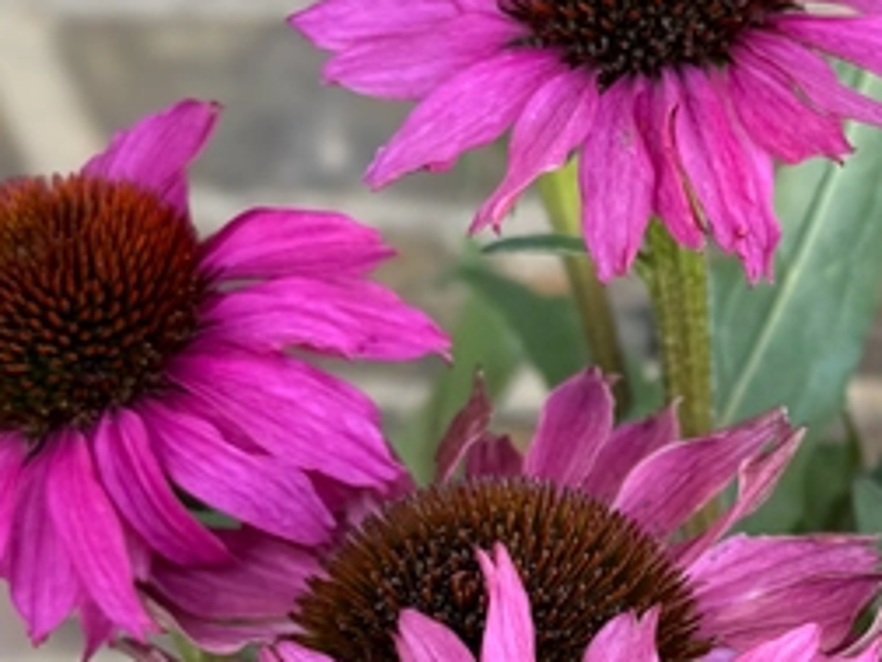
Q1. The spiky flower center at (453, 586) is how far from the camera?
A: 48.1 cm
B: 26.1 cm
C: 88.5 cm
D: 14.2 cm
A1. B: 26.1 cm

